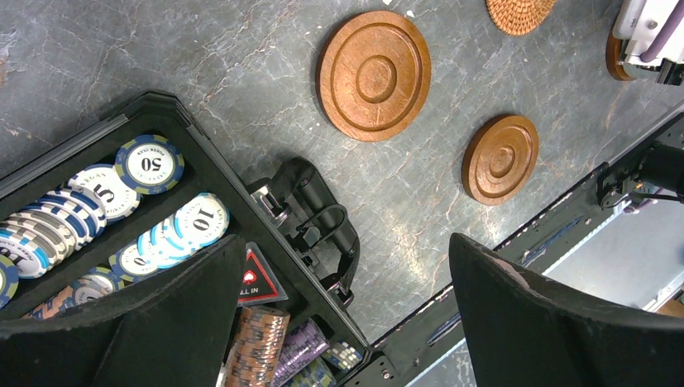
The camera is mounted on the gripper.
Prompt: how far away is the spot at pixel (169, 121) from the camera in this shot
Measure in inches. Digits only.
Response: 8.6

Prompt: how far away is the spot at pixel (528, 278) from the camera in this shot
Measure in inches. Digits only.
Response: 3.7

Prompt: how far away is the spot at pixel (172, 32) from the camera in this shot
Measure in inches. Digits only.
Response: 9.6

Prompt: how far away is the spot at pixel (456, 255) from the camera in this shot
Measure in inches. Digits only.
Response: 5.3

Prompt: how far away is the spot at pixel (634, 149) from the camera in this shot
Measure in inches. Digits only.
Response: 21.1

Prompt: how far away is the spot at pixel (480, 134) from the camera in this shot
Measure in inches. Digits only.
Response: 15.3

